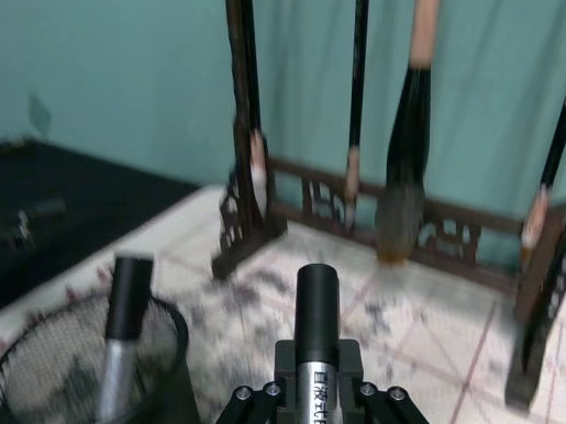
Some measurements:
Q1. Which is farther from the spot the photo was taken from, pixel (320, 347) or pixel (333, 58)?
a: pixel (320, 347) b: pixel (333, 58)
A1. b

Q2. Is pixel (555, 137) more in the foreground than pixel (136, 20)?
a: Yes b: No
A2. a

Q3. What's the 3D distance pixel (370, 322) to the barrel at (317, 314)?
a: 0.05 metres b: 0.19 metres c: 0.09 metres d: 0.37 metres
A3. b

